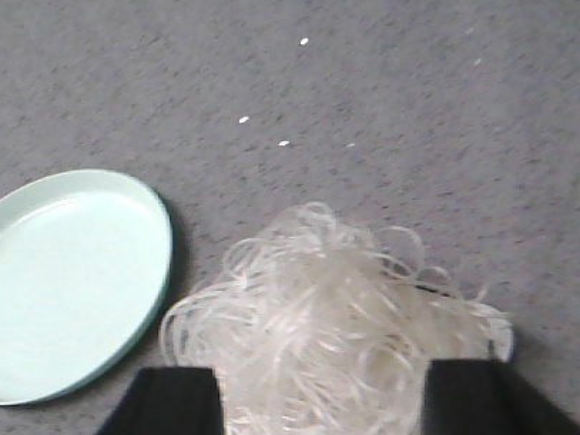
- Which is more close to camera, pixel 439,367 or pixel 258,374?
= pixel 439,367
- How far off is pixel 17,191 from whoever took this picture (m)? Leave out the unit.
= 0.535
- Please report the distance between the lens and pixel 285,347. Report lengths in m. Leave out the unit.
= 0.301
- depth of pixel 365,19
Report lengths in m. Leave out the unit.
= 0.581
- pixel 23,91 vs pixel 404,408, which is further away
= pixel 23,91
